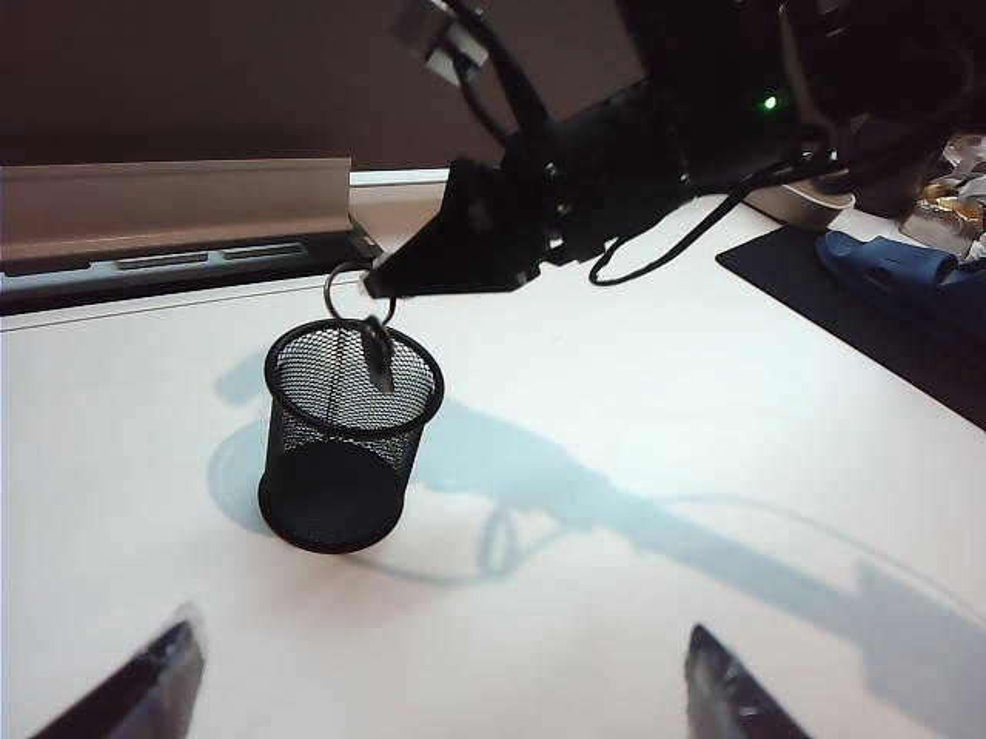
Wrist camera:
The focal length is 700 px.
Moving straight along its axis, the tool tip reaches the level of the black basket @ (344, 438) after 21 cm.
Laterally, the black basket lies away from the gripper tips by 7 cm to the left.
